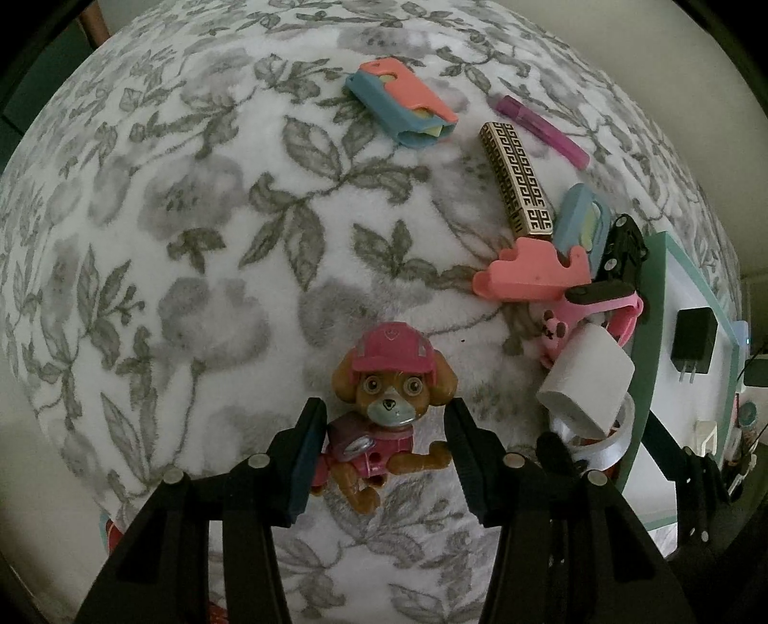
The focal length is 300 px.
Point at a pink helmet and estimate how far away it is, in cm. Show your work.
Position in the image: (390, 345)
Edge pixels: (355, 351), (434, 354)
Size in the image = sqrt((434 - 355)**2 + (354 - 351)**2) = 79 px
Actual size ~ 2.9 cm
Depth = focal length * actual size / size in the image = 300 * 2.9 / 79 = 11.0 cm
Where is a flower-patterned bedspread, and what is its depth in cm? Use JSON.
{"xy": [209, 217], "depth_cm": 12.8}
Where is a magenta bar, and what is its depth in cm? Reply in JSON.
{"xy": [508, 104], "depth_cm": 15.0}
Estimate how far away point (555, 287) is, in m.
0.128
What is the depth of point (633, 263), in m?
0.135
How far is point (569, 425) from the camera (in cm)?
11.6
